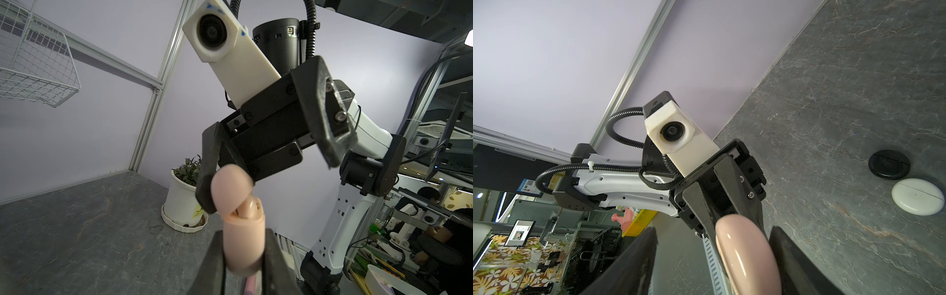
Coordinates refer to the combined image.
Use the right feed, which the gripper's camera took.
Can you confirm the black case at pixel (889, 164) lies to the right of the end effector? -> Yes
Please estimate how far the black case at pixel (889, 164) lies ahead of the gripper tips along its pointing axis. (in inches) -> 7 in
